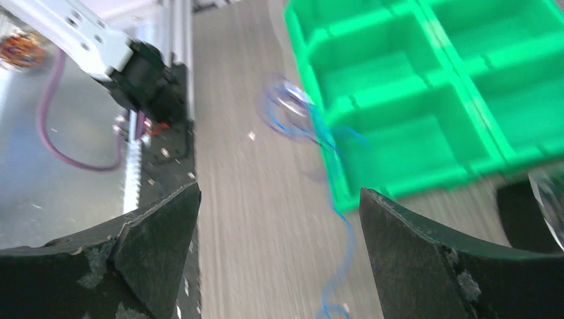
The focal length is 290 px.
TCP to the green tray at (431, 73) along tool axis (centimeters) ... 21.7
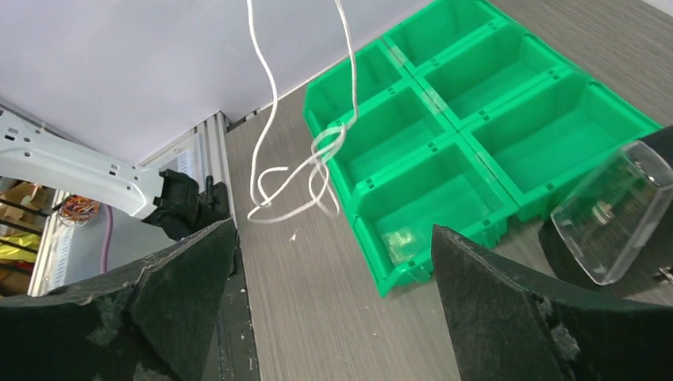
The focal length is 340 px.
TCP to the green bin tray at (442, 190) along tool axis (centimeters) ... 21.9
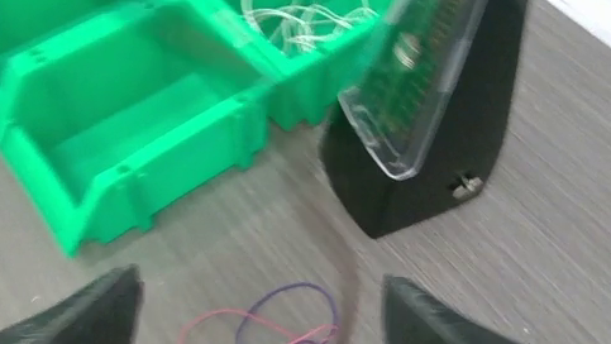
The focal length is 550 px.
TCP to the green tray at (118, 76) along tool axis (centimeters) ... 27.2
